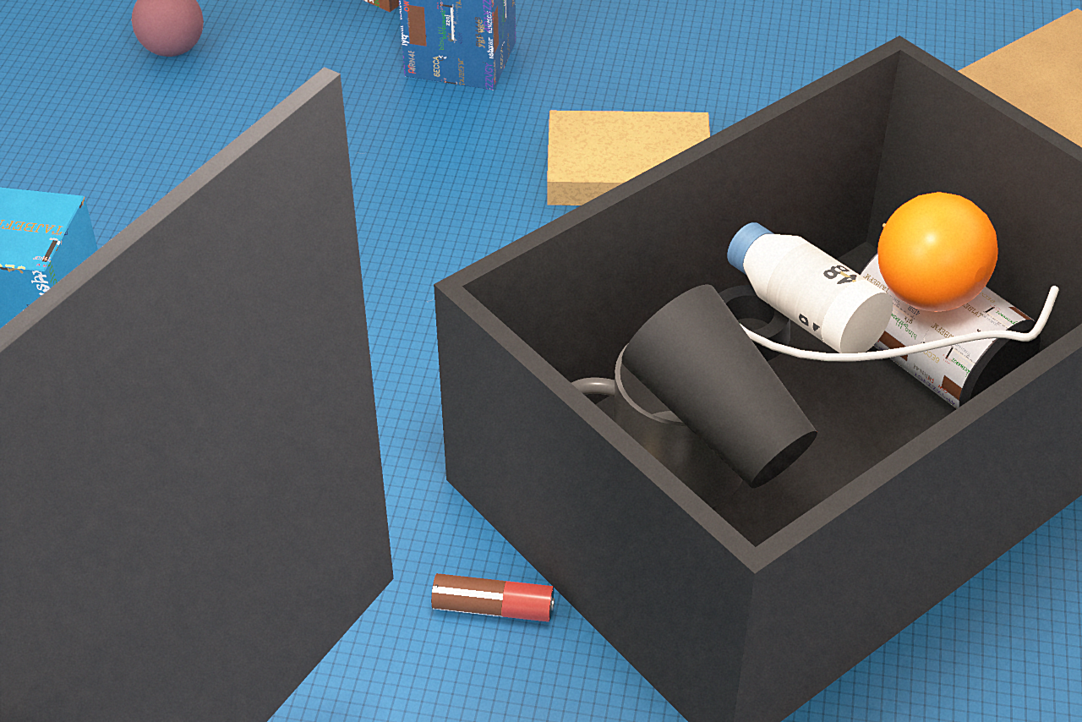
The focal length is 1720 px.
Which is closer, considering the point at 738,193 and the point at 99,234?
the point at 738,193

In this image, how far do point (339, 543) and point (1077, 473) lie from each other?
478mm

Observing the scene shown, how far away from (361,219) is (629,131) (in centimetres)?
21.3

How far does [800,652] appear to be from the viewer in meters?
0.921

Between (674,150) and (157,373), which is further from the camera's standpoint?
(674,150)

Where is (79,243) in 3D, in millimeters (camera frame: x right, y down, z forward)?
(-278, -71, 1036)

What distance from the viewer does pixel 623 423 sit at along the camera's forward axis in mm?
1038

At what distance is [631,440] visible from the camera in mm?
882

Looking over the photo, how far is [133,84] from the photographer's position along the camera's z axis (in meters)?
1.376

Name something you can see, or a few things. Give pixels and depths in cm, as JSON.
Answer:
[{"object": "bottle", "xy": [811, 288], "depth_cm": 99.5}, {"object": "cup", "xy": [719, 385], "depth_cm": 95.7}]

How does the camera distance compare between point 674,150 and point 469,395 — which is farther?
point 674,150

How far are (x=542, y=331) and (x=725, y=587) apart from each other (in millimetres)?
245

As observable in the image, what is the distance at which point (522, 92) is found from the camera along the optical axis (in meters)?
1.367

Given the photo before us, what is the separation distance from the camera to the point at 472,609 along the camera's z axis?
1.003 metres

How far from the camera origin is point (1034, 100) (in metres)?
1.315

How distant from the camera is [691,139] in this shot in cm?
128.7

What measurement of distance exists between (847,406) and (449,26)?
1.475 feet

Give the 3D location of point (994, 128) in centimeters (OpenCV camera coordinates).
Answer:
(28.6, -14.7, 108.3)
